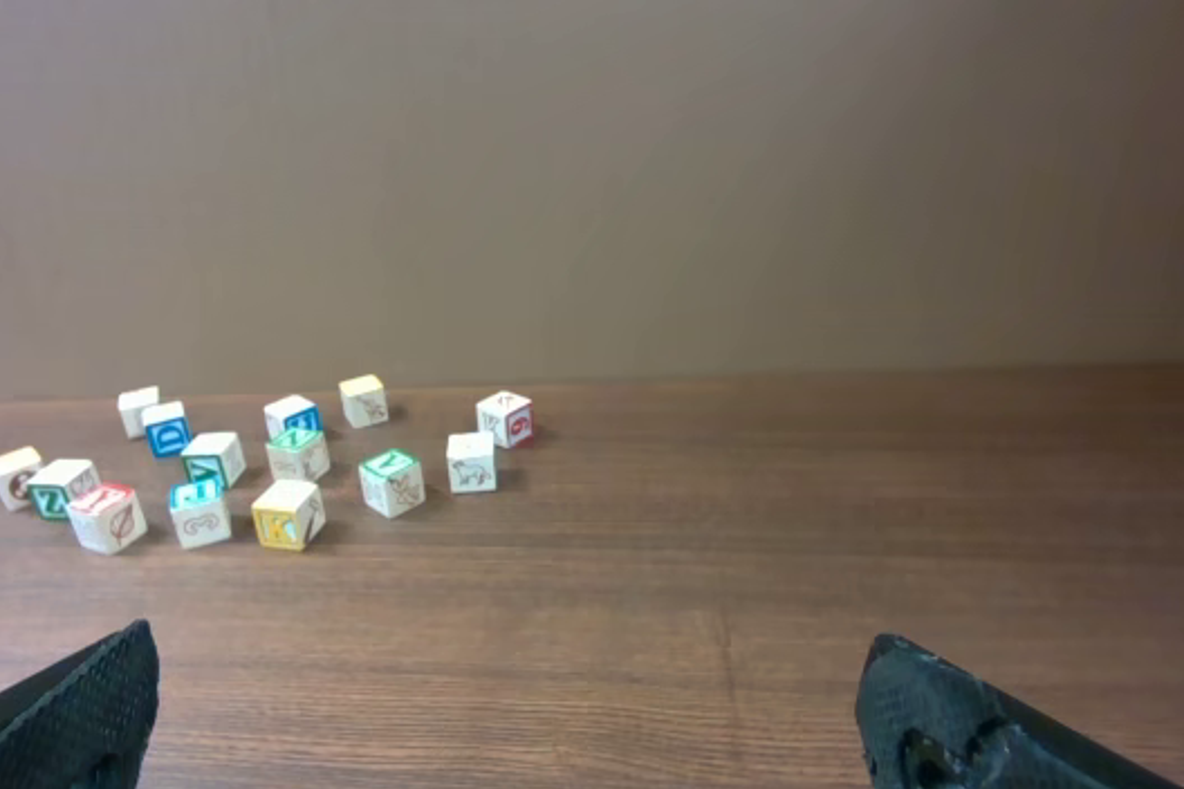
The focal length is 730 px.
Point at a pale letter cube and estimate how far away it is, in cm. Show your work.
Pixel: (393, 485)
Opposite edges: (363, 496), (421, 471)
Span in pixels = sqrt((421 - 363)^2 + (496 - 471)^2) = 63 px
Real span ≈ 4.1 cm
Distance = focal length * real span / span in pixels = 730 * 4.1 / 63 = 47.5 cm
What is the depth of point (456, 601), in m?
0.390
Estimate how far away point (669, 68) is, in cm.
53.5
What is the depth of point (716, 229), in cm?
58.3
